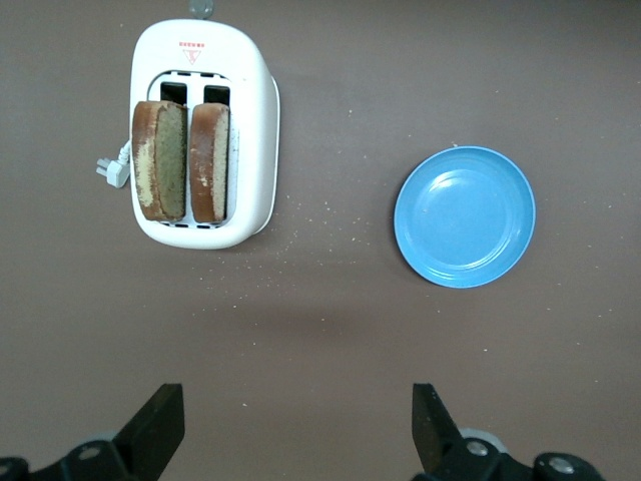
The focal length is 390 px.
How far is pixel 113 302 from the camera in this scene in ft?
1.837

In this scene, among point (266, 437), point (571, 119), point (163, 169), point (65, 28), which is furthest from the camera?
point (266, 437)

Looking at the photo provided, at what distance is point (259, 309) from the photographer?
571 mm

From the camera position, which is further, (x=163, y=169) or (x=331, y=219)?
(x=331, y=219)

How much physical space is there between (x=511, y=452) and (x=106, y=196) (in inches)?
28.94

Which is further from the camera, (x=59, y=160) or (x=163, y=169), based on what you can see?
(x=59, y=160)

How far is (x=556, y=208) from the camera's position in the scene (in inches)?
22.29

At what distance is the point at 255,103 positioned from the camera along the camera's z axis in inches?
14.74

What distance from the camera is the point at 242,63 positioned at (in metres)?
0.366

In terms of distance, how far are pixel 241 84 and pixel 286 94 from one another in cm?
16.7

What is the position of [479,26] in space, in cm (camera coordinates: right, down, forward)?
(21.1, -29.6, 52.1)

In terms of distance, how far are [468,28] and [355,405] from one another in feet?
1.864

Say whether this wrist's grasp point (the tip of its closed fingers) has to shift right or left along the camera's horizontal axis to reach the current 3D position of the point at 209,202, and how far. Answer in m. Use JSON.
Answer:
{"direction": "left", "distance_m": 0.084}

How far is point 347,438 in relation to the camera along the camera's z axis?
2.007ft

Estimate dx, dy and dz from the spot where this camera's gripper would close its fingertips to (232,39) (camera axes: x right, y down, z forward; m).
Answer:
(-0.075, -0.256, 0.200)

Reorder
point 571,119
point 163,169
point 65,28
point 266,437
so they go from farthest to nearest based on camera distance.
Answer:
point 266,437, point 571,119, point 65,28, point 163,169

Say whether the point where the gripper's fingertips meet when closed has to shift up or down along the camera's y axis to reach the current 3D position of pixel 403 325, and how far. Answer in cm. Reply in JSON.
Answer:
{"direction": "down", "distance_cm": 5.9}

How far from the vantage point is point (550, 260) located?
0.578 metres

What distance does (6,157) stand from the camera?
52.0 cm

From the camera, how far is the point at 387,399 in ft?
1.980

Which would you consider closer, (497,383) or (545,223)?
(545,223)

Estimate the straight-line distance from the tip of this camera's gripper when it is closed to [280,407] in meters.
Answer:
0.476

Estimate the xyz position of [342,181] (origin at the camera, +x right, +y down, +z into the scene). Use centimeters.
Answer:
(2.6, -8.9, 54.6)

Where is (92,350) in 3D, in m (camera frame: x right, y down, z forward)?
(-0.343, 0.156, 0.571)

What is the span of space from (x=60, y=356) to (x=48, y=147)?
0.301m

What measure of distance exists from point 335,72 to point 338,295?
311mm

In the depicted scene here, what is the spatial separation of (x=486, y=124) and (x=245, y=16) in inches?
14.09
